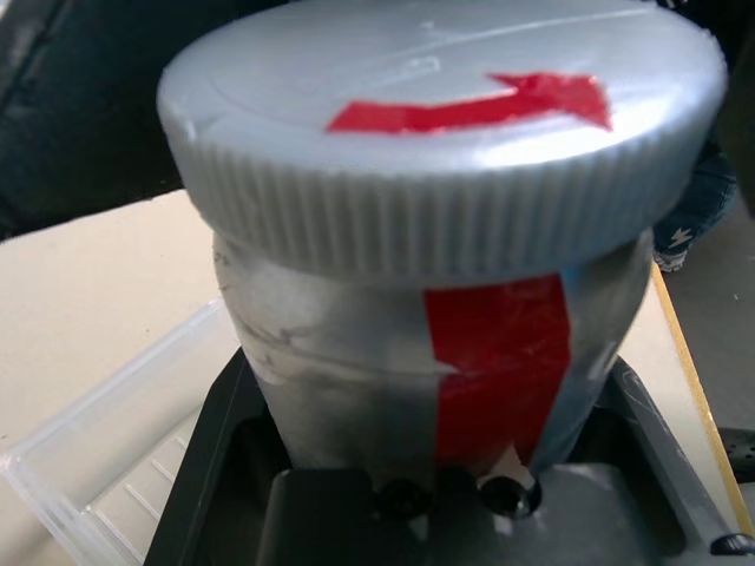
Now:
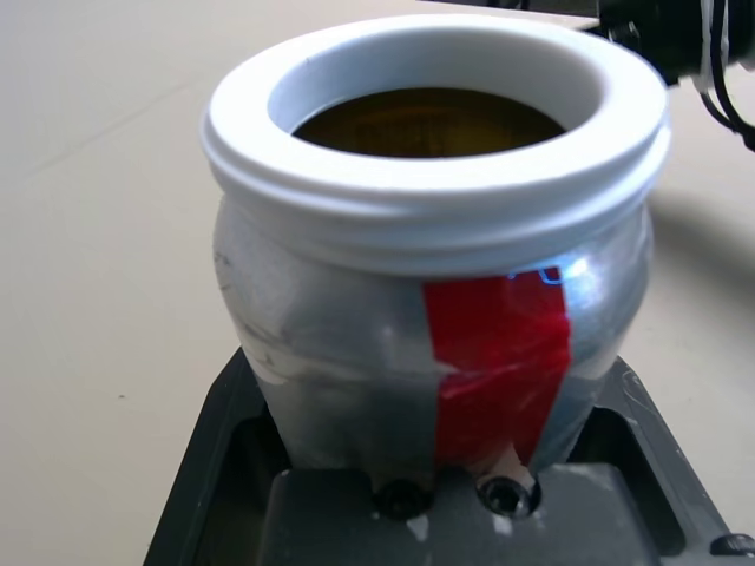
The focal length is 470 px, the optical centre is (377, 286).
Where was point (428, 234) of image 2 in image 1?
moved
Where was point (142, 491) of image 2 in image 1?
out of view
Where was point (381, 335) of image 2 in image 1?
moved
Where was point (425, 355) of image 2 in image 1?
moved
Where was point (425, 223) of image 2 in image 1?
moved
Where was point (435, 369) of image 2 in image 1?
moved
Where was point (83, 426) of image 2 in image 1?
out of view
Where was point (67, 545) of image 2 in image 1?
out of view
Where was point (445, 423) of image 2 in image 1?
on the gripper
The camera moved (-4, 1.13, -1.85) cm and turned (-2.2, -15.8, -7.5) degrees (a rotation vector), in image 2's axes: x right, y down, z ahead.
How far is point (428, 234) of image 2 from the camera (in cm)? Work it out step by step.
Same point in image 1: it moved, so can't triangulate
Depth ≈ 4.7 cm
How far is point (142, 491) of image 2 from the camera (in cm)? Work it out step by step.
Same point in image 1: out of view, so can't triangulate
Depth ≈ 20.3 cm
